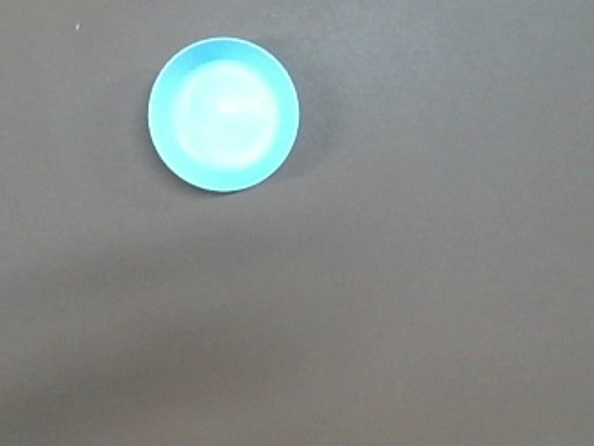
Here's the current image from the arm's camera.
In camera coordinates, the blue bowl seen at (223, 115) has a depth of 59.7 centimetres.
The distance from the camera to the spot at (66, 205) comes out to 60.7 centimetres.
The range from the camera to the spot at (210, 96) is 59.4 centimetres.
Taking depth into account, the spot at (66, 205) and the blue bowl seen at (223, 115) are 16.0 centimetres apart.
